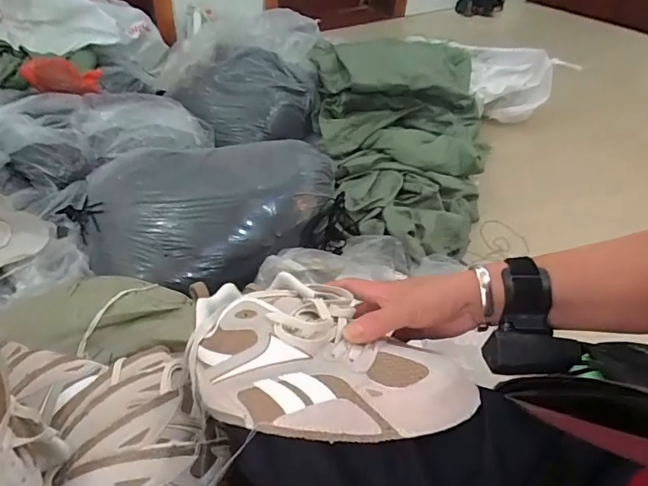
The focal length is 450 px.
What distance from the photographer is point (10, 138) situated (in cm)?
100.2

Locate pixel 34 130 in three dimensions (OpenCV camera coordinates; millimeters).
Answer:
(-671, -260, 996)

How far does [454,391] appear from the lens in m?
0.357

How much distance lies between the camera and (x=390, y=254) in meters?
1.038

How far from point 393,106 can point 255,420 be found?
1.242 meters

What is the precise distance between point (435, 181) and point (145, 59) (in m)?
1.190

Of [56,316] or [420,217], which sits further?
[420,217]

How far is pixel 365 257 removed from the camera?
1048 millimetres

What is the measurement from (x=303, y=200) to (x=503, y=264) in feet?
2.077

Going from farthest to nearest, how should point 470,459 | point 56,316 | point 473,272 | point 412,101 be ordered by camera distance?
point 412,101, point 56,316, point 473,272, point 470,459

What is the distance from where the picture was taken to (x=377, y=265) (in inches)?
39.34

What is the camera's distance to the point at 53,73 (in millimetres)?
1179

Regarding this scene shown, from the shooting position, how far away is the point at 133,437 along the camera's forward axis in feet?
1.342

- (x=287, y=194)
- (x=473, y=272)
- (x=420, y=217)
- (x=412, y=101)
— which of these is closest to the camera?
(x=473, y=272)

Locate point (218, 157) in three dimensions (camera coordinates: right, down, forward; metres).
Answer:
(-0.252, -0.203, 1.052)

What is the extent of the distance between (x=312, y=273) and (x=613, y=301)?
598mm

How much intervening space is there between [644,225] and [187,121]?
57.90 inches

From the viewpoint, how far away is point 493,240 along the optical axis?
1.183 meters

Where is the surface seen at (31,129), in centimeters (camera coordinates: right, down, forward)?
(-67.6, -26.2, 99.1)

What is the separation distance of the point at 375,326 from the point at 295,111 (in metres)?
1.042

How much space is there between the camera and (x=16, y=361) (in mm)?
504

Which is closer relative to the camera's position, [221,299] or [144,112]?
[221,299]

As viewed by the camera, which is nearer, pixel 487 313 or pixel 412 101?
pixel 487 313
